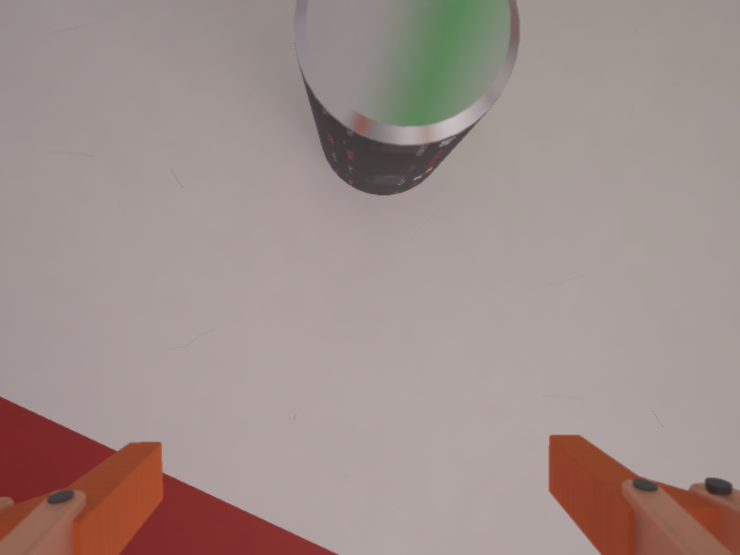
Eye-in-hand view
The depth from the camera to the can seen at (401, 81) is 0.138 m.
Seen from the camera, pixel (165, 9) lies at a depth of 0.253 m.
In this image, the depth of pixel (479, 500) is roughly 0.269 m.
